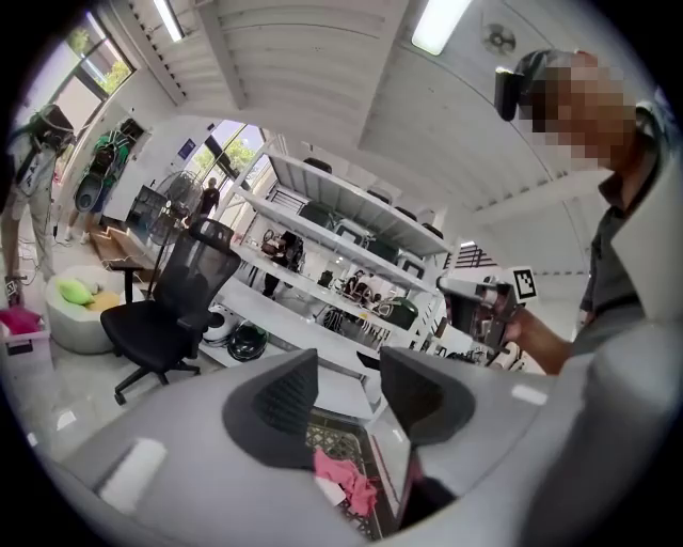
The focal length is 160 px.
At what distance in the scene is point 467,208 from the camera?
1972 millimetres

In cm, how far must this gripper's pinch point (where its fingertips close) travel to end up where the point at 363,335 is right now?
421.4

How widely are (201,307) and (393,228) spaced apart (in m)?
1.693

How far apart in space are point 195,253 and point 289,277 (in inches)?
27.25

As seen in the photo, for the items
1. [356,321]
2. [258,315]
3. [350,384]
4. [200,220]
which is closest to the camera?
[200,220]

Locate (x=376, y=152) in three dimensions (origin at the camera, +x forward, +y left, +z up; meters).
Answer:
(1.784, -0.407, 1.536)

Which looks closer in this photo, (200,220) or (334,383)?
(200,220)

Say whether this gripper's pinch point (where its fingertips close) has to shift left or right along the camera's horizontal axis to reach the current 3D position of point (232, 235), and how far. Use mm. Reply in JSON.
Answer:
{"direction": "left", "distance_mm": 775}

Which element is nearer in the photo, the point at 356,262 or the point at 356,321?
the point at 356,262

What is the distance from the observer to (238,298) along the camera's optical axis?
121.2 centimetres

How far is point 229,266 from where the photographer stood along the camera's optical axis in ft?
3.080

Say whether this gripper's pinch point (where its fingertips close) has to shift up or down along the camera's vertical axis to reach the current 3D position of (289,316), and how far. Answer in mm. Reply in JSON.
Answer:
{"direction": "down", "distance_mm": 404}

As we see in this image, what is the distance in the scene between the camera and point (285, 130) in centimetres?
172.5

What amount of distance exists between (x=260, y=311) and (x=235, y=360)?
0.479 metres

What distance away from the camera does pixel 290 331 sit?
122.6cm

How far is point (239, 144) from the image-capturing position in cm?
411.0

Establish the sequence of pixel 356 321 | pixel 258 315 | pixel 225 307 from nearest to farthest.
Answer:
pixel 258 315 < pixel 225 307 < pixel 356 321

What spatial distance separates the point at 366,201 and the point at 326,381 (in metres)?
1.753

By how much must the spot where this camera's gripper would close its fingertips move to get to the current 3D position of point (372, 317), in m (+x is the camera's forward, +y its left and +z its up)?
(1.083, -0.209, -0.311)

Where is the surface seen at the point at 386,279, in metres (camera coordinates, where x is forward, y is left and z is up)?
(1.831, -0.491, -0.103)

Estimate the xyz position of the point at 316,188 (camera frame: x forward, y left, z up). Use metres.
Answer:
(1.470, 0.279, 0.811)

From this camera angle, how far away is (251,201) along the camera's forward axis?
3.704 ft

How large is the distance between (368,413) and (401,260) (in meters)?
1.475

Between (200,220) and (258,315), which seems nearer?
(200,220)

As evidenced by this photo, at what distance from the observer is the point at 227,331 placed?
1.163 metres

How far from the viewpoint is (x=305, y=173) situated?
1.266 meters

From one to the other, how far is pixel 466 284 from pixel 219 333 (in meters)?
1.598
